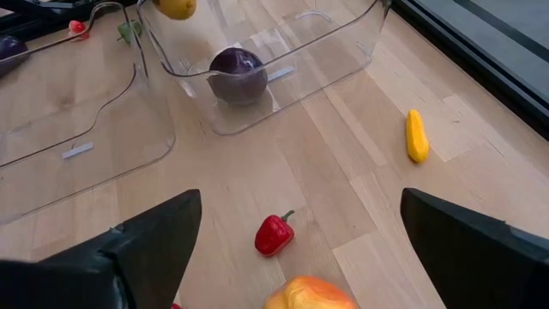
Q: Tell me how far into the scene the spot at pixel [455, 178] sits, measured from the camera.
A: 27 cm
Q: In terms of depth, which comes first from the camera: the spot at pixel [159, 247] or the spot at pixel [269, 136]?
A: The spot at pixel [159, 247]
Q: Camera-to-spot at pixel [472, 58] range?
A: 33 cm
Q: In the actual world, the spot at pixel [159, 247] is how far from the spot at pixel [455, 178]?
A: 29 cm
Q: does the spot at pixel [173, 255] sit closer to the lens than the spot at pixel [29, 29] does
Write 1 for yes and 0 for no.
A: 1
